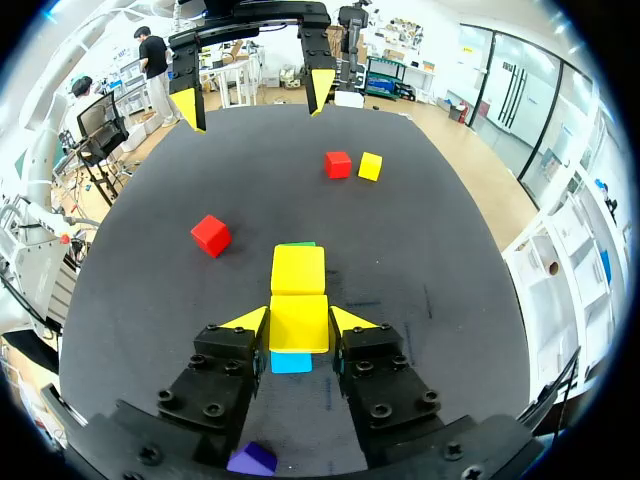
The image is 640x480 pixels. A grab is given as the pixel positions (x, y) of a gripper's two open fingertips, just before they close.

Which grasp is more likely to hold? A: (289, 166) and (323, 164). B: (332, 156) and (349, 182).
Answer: B

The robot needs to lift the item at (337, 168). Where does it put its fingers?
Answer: [[320, 170], [353, 167]]

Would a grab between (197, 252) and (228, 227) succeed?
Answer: Yes

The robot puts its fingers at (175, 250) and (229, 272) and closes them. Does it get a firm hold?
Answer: No

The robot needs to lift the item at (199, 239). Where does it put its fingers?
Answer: [[212, 273], [215, 214]]

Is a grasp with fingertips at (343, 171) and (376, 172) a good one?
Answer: No

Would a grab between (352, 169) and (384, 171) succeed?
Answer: Yes

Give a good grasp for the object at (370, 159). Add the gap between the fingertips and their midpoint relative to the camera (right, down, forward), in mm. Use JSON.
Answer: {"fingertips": [[353, 166], [384, 175]], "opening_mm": 51, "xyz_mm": [97, -98, 312]}

